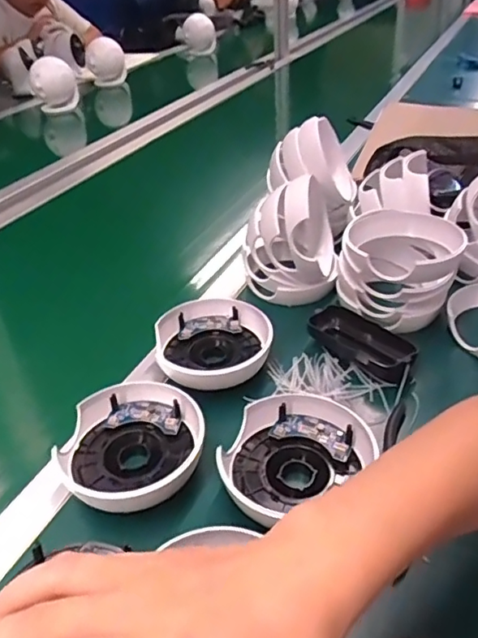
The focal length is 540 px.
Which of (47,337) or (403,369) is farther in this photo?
(47,337)

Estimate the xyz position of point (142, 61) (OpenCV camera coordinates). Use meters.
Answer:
(-0.353, -0.941, 1.925)

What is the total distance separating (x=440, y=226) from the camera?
0.582 metres

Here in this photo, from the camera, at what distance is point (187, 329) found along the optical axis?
56.5cm

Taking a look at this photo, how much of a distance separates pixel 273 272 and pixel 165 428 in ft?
0.760

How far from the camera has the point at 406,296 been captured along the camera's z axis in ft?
1.805

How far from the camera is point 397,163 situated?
2.143 feet

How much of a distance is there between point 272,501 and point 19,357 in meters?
0.761

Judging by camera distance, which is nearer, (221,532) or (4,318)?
(221,532)

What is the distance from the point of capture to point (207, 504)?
1.443ft

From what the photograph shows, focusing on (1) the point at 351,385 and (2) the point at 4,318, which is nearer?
(1) the point at 351,385

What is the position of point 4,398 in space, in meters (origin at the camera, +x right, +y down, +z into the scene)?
(-0.449, 0.152, 1.034)

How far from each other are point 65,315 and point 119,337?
0.427 feet

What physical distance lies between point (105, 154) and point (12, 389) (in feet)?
1.689

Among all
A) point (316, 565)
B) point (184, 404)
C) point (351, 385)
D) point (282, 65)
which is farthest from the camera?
point (282, 65)

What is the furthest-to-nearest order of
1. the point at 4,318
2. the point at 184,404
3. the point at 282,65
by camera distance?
the point at 282,65
the point at 4,318
the point at 184,404

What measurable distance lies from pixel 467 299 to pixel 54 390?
0.800 m

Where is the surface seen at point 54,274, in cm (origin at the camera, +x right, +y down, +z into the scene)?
(-34.6, -8.3, 100.6)

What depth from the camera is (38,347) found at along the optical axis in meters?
1.039

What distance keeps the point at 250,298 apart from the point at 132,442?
10.12 inches

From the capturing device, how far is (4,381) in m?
1.025

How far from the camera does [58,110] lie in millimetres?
1477

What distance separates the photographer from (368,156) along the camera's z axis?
120.6cm
